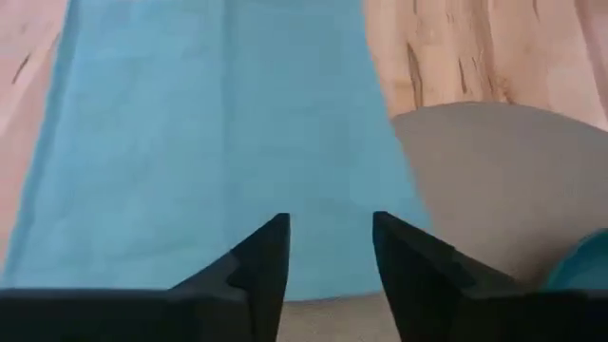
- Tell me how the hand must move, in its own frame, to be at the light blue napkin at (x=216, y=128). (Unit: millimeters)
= left by 74, up by 11, forward by 118
